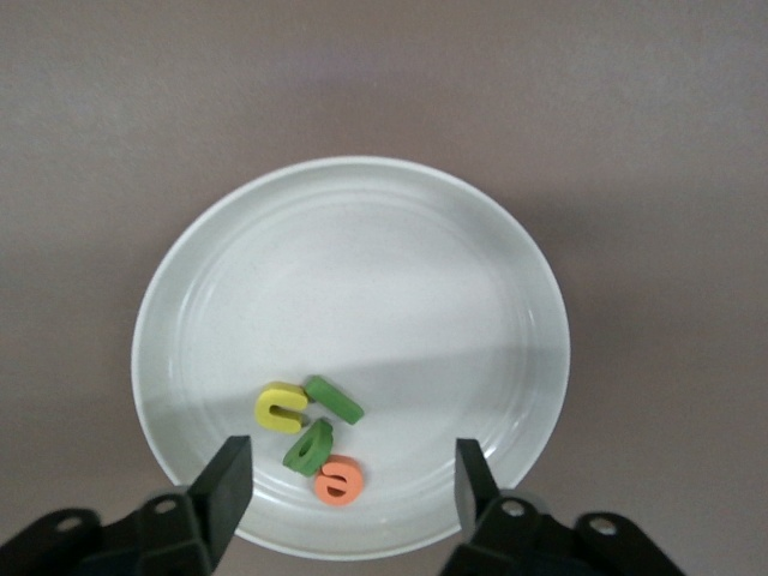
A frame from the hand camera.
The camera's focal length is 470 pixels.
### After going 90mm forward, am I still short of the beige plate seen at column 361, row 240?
no

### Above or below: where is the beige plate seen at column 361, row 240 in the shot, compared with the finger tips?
above

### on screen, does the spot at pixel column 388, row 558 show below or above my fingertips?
below

